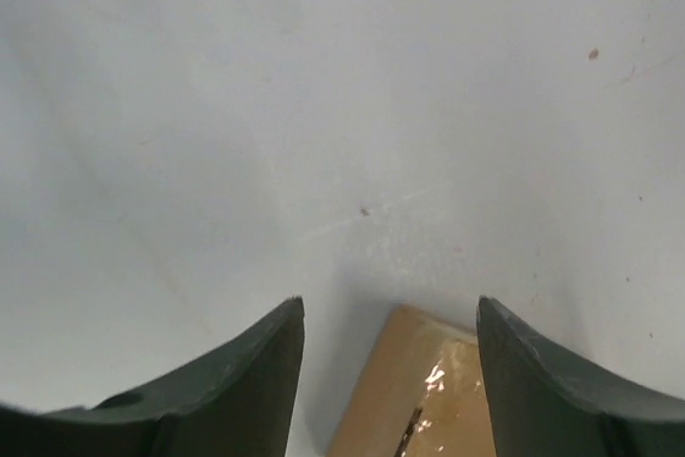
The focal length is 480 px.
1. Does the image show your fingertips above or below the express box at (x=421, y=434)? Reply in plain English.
In the image, the fingertips are above the express box at (x=421, y=434).
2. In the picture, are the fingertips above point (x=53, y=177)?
No.
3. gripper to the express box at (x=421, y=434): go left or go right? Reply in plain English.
For alignment with the express box at (x=421, y=434), the direction of travel is right.
